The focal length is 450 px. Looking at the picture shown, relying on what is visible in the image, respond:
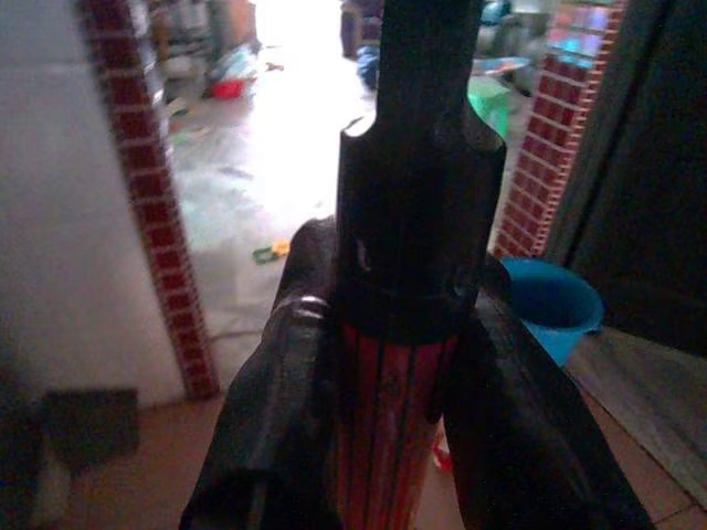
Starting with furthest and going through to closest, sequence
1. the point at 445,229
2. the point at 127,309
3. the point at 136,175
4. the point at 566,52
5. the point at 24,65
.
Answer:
the point at 566,52 → the point at 127,309 → the point at 136,175 → the point at 24,65 → the point at 445,229

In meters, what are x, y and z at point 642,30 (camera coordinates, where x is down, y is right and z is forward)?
(-0.485, 0.592, 0.935)

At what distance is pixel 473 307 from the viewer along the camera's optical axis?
7.7 cm

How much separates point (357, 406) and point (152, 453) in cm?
99.8

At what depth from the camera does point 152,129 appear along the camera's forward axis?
2.261ft

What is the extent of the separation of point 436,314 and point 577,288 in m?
1.127

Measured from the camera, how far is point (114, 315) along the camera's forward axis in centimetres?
85.2

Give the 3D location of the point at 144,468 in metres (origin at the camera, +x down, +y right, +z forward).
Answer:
(0.408, -0.424, 0.886)

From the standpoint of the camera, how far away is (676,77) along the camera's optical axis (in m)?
0.954

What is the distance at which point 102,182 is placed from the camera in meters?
0.714

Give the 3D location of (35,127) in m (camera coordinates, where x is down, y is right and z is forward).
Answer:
(-0.196, -0.465, 0.645)

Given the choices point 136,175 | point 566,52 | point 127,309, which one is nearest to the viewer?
point 136,175

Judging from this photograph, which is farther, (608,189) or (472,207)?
(608,189)

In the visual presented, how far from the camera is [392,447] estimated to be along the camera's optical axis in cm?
8.5

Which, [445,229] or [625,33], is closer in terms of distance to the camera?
[445,229]

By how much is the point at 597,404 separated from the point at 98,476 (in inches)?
42.98

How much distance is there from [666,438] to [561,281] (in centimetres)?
40.9

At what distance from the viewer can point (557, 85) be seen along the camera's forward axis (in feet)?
3.469

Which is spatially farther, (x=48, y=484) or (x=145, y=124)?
(x=48, y=484)

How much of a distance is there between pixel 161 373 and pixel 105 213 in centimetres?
38.6

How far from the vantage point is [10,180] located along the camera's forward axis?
675 mm

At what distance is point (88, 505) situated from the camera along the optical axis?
32.84 inches

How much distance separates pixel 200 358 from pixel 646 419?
1.019 metres
